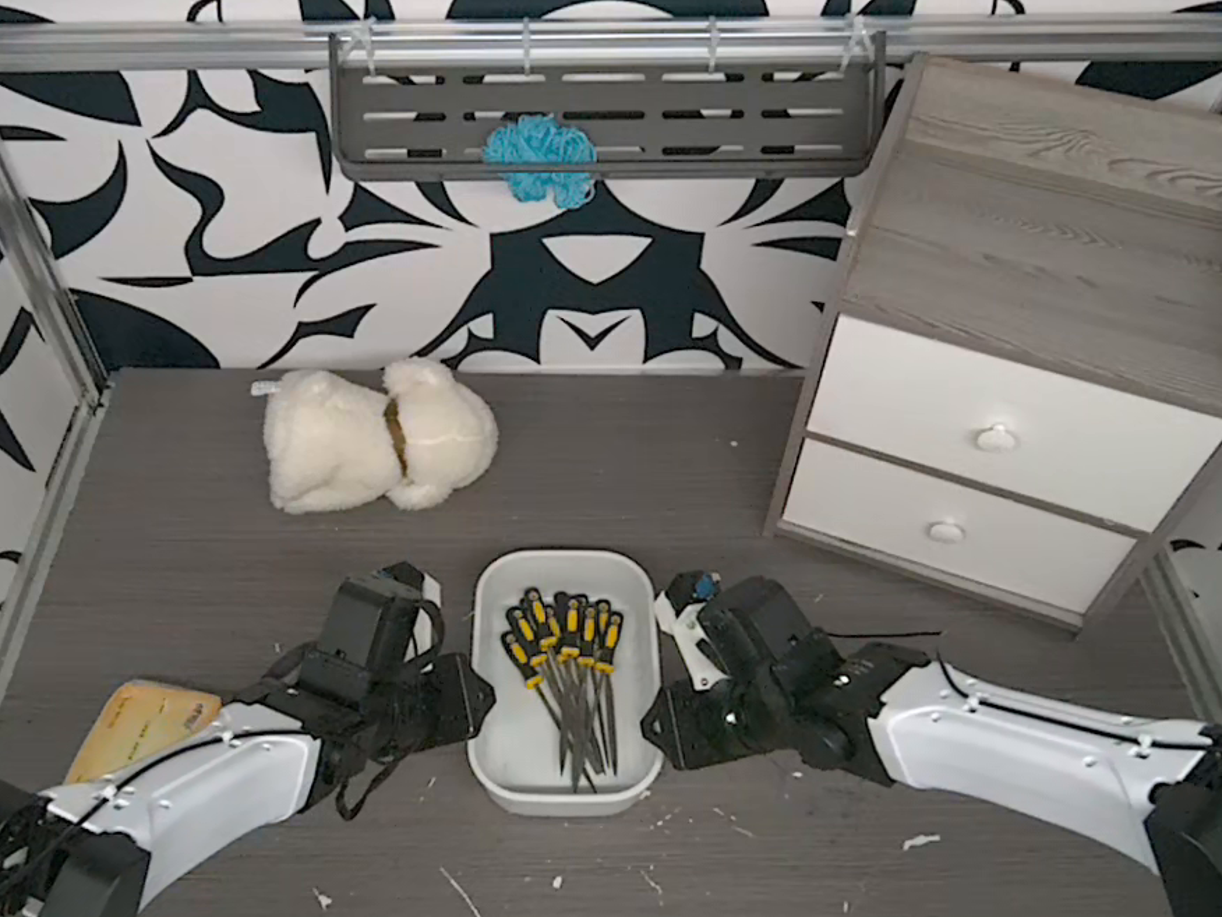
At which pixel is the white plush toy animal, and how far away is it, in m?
(332, 443), 1.010 m
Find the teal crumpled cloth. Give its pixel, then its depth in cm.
(527, 138), 92.3 cm
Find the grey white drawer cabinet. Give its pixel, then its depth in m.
(1052, 304), 0.844 m
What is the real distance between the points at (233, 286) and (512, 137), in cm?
41.3
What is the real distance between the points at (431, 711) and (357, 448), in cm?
32.2
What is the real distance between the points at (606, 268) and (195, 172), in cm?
43.3
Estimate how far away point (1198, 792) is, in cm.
48.9
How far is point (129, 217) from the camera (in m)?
1.098
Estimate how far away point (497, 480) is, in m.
1.098
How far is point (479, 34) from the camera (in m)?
0.940
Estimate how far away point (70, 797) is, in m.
0.492
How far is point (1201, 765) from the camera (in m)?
0.490
